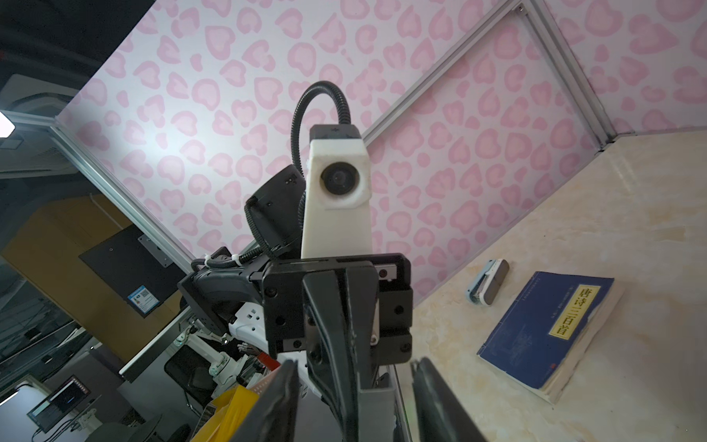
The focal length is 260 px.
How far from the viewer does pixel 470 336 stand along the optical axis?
1.628ft

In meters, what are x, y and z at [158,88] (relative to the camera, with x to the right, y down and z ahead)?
(-0.483, -0.309, 0.656)

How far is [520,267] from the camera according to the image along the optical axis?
533 millimetres

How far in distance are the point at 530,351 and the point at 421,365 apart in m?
0.40

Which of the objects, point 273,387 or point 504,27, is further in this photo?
point 504,27

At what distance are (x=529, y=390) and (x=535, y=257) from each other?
0.841 ft

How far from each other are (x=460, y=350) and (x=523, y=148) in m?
0.52

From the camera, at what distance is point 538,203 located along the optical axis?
2.242ft

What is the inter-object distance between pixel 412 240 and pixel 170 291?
0.74 m

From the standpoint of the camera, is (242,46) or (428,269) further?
(428,269)

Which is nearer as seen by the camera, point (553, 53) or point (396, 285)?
point (396, 285)

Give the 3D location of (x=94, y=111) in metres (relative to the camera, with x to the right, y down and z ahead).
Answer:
(-0.651, -0.258, 0.665)

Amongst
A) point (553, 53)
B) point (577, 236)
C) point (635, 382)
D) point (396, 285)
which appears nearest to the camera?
point (396, 285)

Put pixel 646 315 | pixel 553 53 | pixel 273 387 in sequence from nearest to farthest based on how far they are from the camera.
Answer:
pixel 273 387 < pixel 646 315 < pixel 553 53

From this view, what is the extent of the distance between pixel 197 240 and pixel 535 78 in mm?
977

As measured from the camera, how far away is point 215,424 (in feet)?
2.28

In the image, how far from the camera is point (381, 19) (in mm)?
630

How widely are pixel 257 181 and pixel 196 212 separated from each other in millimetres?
191

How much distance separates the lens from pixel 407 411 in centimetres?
47.1

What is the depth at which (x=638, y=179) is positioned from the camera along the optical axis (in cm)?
48.9

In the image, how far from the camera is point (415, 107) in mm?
675

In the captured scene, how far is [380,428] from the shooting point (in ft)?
0.31

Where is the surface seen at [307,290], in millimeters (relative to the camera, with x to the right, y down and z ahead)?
(-26, 37, 148)
